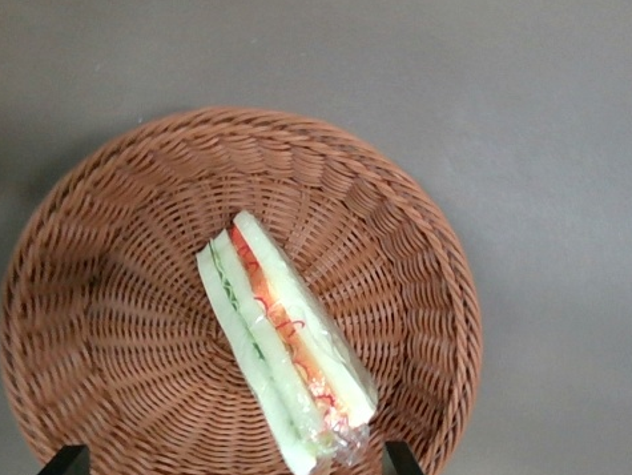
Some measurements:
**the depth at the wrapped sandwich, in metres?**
0.267 m.

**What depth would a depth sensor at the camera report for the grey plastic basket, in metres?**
Not in frame.

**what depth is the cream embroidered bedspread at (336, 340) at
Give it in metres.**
Not in frame.

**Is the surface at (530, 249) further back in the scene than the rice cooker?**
Not found.

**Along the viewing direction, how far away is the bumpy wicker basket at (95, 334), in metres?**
0.346 m.

